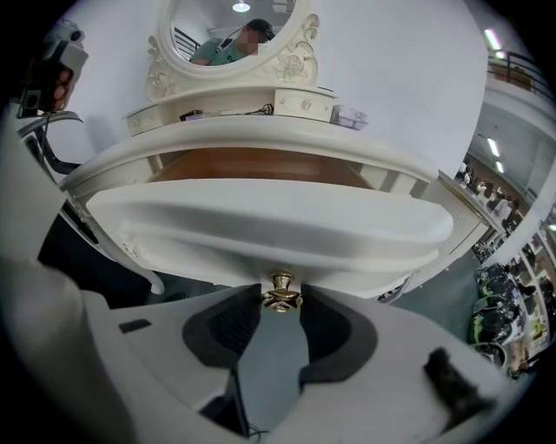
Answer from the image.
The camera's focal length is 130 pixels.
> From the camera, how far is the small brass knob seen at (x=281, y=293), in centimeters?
About 9.6 cm.
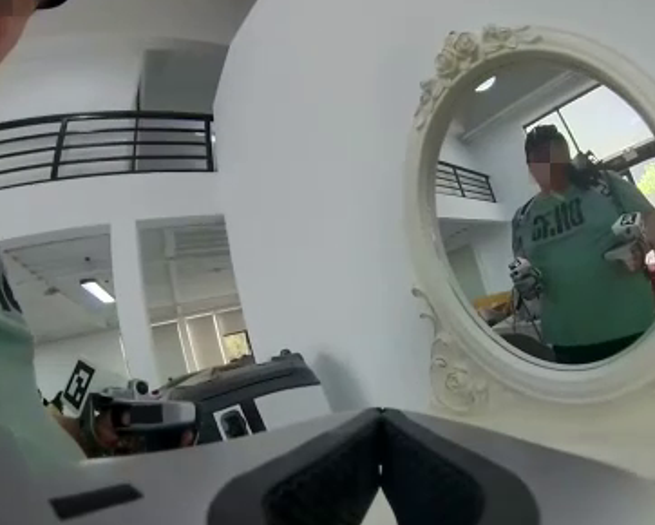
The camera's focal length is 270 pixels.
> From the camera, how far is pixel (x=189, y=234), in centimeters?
About 303.0 cm.
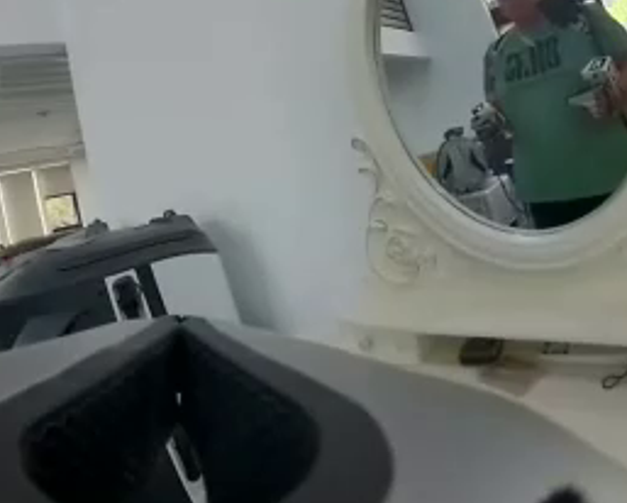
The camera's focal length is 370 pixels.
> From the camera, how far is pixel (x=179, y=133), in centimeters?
About 120.3 cm.
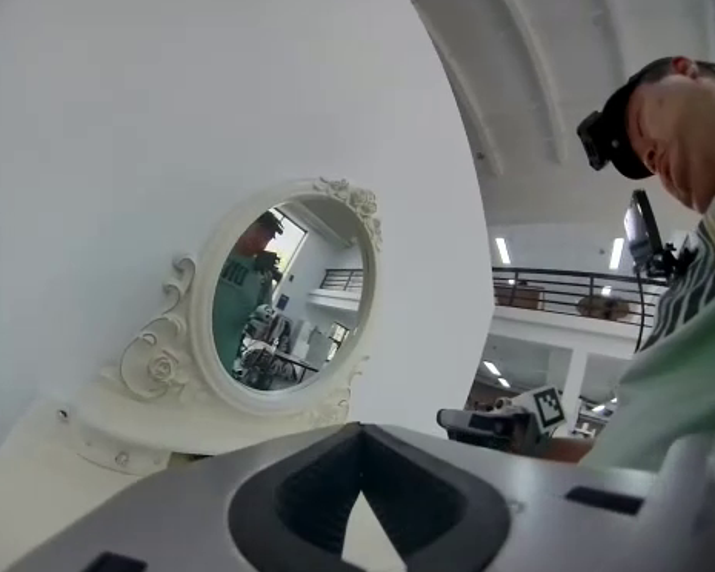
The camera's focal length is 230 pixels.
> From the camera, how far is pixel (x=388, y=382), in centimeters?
About 88.1 cm.
